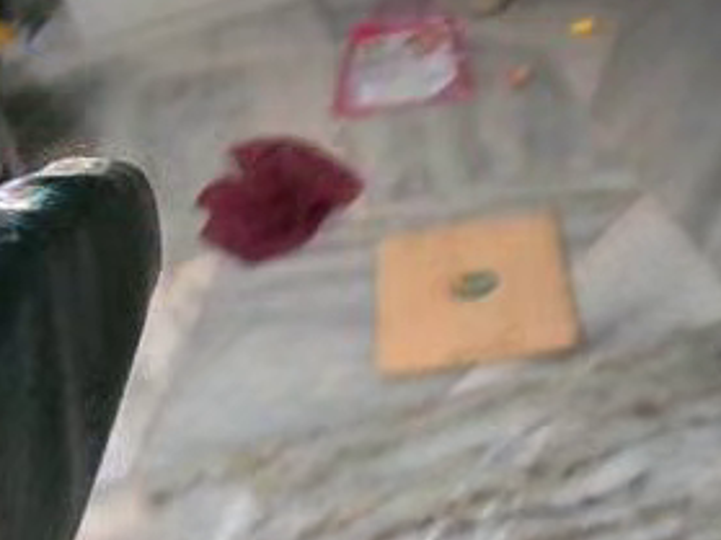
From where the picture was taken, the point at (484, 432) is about 1.023 meters away.
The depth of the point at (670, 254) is 1.124 meters.
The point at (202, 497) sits 1.047 meters from the camera.
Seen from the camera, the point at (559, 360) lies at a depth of 1.061 meters.
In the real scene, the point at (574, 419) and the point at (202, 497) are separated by 0.363 meters, point to point.
